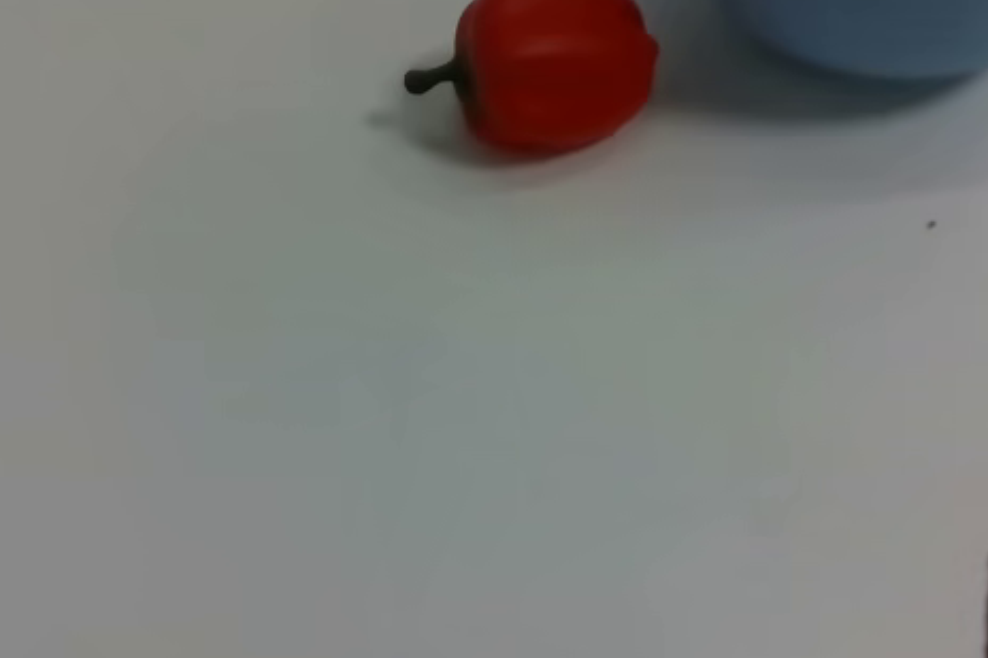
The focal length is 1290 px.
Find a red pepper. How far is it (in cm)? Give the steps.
Location: (554, 52)
Edge pixels: (473, 2), (612, 131)
Apparent span = sqrt((612 - 473)^2 + (131 - 2)^2) = 190 px
Physical span: about 7.2 cm
Depth = focal length * physical span / apparent span = 1290 * 7.2 / 190 = 48.9 cm
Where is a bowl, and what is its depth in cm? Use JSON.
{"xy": [848, 7], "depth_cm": 45.5}
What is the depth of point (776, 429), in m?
0.428
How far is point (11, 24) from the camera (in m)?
0.564
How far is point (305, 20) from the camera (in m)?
0.568
